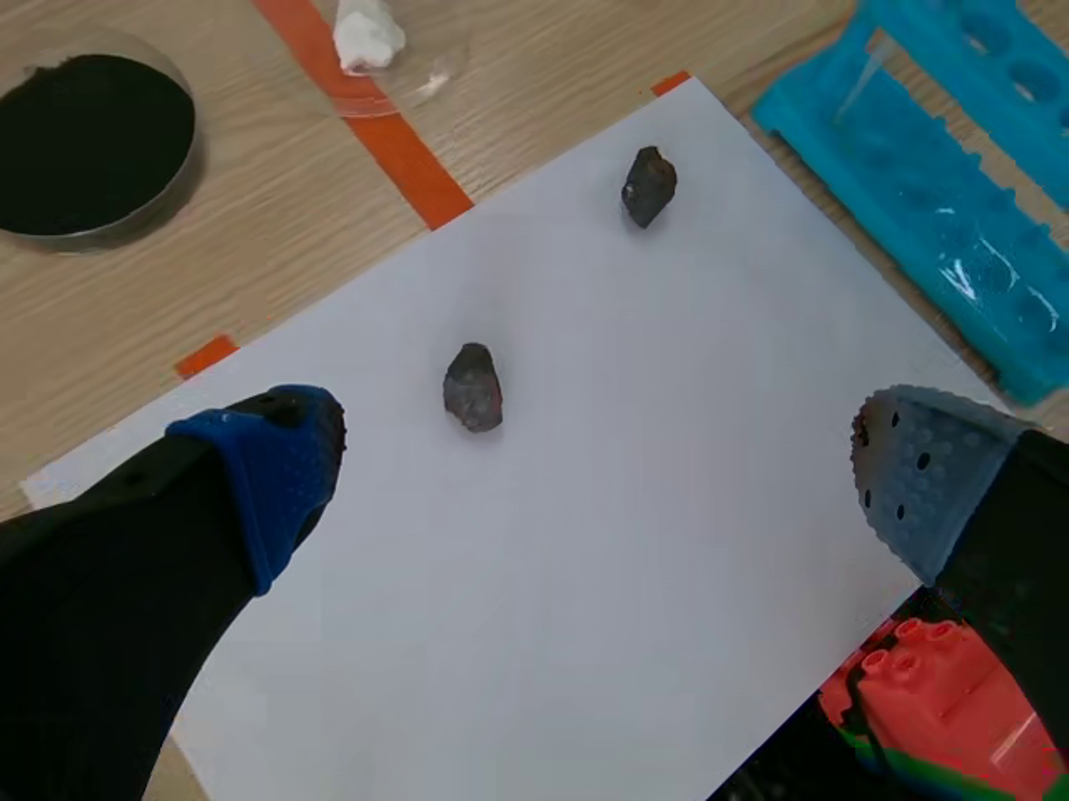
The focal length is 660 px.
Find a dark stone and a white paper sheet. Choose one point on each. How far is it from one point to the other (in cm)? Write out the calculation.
Dark stone: pixel (470, 391), depth ≈ 21.2 cm
White paper sheet: pixel (580, 601), depth ≈ 21.4 cm
Difference in the image plane ≈ 7.7 cm
Depth difference = 21.4 - 21.2 = 0.2 cm
Straight-line distance = √(difference in the image plane² + depth difference²) = √(7.7² + 0.2²) = 7.7 cm
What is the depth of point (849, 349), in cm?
25.1
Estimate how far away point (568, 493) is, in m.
0.22
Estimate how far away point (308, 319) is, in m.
0.23
